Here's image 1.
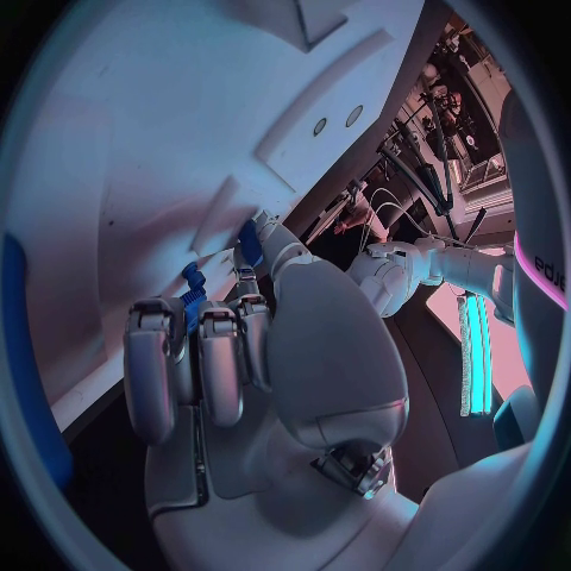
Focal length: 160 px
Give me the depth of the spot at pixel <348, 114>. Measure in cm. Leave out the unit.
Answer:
9.7
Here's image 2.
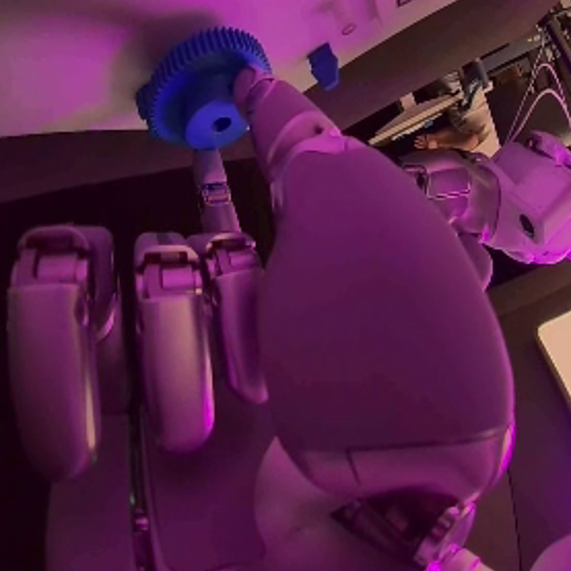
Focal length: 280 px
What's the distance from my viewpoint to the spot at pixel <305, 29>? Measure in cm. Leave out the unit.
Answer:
14.0
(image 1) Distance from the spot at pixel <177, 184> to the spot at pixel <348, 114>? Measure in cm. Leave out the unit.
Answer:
13.4
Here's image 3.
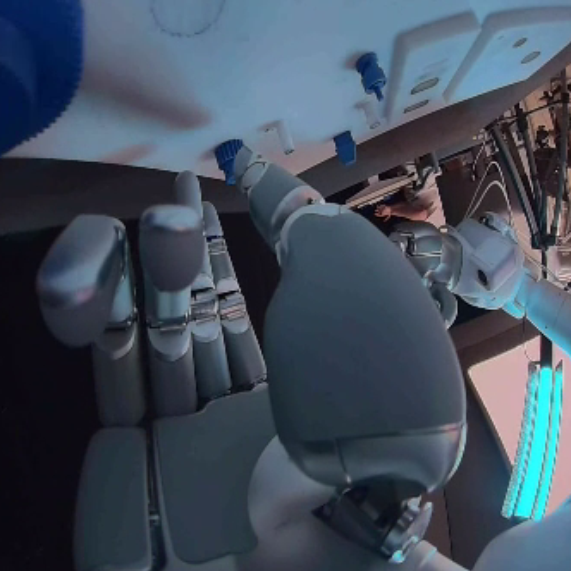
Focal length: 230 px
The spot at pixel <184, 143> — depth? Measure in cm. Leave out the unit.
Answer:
12.2
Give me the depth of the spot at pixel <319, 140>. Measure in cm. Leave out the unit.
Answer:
20.6
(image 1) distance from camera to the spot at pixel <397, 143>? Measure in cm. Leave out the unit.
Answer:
54.3
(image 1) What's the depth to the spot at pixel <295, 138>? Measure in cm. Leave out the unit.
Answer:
8.5
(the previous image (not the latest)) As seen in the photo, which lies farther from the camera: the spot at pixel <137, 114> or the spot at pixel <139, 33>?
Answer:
spot at pixel <137, 114>
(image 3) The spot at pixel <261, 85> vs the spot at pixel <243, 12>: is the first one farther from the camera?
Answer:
Yes.
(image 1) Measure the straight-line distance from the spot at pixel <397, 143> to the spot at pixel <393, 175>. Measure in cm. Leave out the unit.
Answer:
64.2
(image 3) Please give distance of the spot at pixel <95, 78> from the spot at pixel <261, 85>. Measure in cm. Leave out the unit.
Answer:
8.0
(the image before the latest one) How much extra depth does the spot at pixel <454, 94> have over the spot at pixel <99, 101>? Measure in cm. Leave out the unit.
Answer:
108.6
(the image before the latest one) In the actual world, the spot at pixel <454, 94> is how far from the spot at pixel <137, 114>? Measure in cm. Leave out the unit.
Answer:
164.8
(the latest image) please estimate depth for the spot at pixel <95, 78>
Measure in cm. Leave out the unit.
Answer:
5.0
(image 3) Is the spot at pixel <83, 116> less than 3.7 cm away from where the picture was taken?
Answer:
No.
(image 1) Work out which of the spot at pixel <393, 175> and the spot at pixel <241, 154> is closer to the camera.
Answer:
spot at pixel <241, 154>
